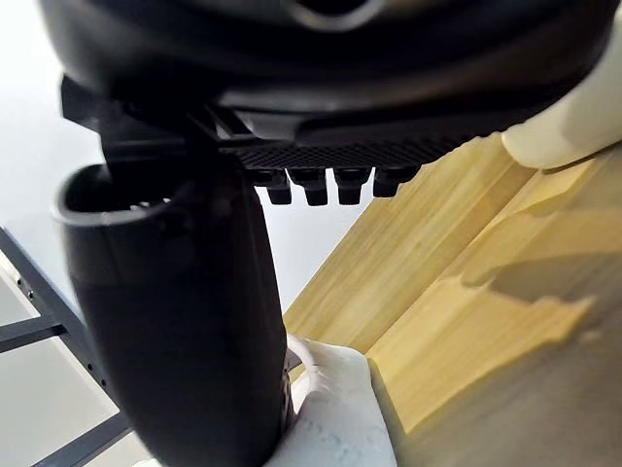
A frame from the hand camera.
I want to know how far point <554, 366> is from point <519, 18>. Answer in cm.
6.8 centimeters
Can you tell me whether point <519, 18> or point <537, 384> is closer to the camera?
Point <519, 18>
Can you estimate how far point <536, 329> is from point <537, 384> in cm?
1.8 centimeters
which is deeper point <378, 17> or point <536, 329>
Point <536, 329>
